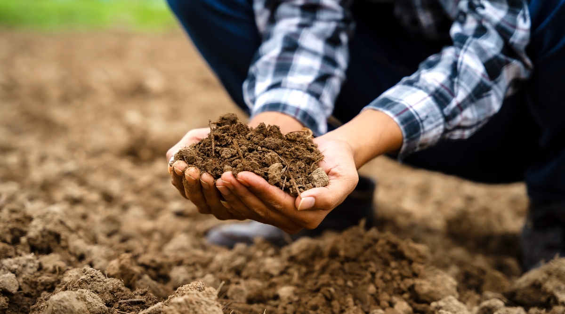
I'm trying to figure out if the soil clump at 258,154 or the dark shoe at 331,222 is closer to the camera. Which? soil clump
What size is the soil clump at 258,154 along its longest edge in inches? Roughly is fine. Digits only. 5
